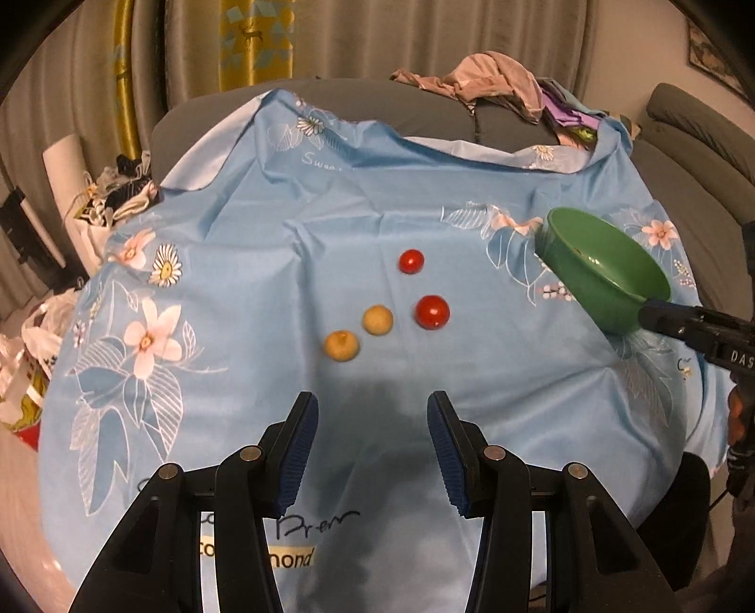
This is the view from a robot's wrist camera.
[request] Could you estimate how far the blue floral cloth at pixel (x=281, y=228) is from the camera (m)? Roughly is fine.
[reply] ~0.30 metres
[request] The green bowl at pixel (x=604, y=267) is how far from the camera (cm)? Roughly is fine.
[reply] ~35 centimetres
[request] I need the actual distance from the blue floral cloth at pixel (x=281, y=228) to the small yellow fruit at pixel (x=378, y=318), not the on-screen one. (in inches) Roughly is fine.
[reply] ~6 inches
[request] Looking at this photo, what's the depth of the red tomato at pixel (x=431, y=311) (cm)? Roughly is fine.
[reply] ~25 centimetres
